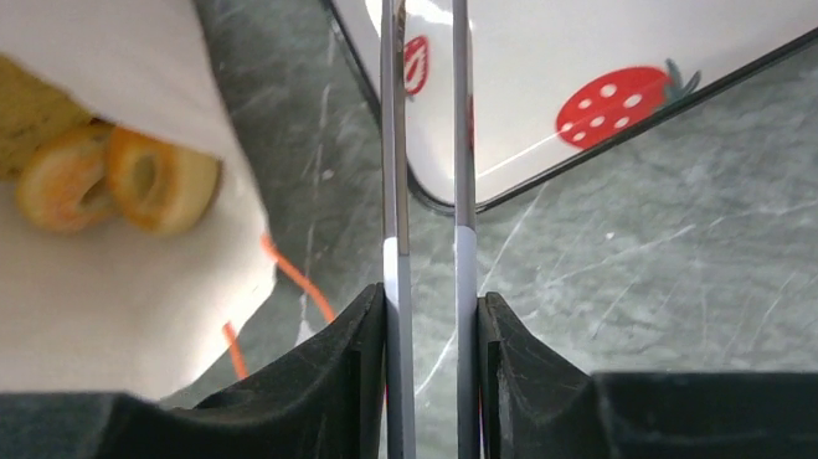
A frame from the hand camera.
### Does the left side of the frame lie nearer to the strawberry-print tray at <621, 24> than the right side does?
[A] no
[B] yes
A

### If you nudge a selection box from the rough tan bun at <8, 133> to the golden-orange bread at <160, 174> on this image using arrow keys, do you press right or left?
[A] right
[B] left
A

### Would light from a torch held at the golden-orange bread at <160, 174> have to travel right or left across the picture to reach the rough tan bun at <8, 133>?
[A] left
[B] right
A

